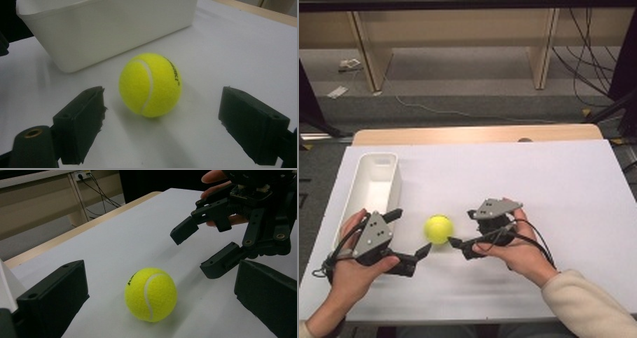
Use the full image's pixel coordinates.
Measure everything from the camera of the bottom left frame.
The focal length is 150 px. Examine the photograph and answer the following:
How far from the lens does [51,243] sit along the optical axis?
44.2 centimetres

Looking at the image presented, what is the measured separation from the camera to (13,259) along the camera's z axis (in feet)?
1.321

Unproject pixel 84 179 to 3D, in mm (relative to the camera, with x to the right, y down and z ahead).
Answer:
(-543, -632, 1277)

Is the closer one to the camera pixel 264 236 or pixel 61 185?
pixel 264 236

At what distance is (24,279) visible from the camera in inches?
11.71

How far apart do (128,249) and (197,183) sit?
0.816 metres

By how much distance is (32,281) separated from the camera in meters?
0.290

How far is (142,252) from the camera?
13.06 inches

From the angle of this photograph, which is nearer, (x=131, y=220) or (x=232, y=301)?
(x=232, y=301)

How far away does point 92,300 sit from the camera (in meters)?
0.242

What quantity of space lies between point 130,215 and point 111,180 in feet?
3.814

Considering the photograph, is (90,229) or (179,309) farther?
(90,229)

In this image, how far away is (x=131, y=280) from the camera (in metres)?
0.187

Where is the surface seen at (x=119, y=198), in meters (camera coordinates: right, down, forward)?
(-0.324, -0.621, 1.688)

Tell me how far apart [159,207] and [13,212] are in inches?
42.51

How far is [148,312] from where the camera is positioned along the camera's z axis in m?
0.170

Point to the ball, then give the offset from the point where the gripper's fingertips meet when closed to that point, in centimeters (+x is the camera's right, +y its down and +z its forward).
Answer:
(150,294), offset (-0.7, 3.7, 5.5)

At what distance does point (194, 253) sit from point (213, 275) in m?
0.165
